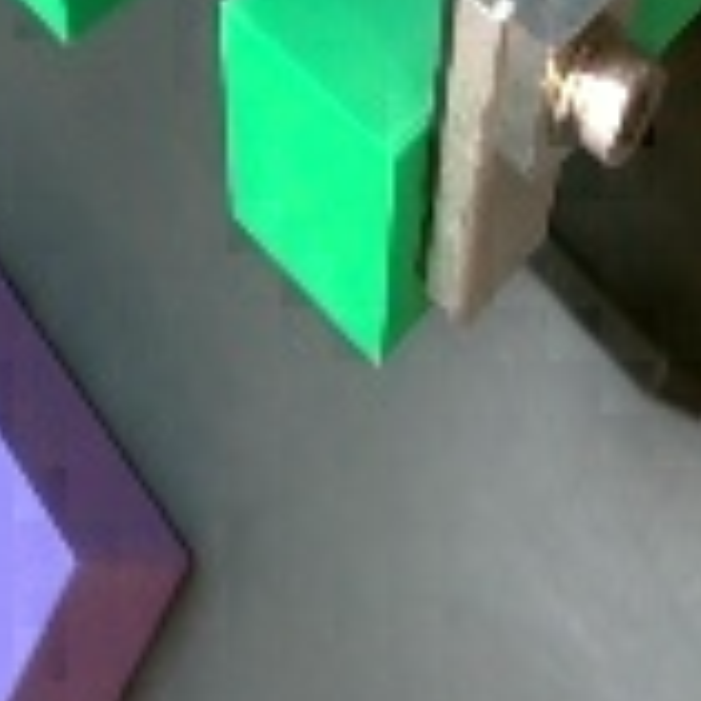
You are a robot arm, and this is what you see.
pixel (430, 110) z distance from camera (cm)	13.5
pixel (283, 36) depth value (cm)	14.1
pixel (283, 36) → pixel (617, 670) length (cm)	16.5
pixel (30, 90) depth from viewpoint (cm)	37.4
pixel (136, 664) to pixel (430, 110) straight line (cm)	22.5
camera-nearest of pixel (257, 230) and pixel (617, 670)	pixel (257, 230)
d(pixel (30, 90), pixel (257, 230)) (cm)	24.5
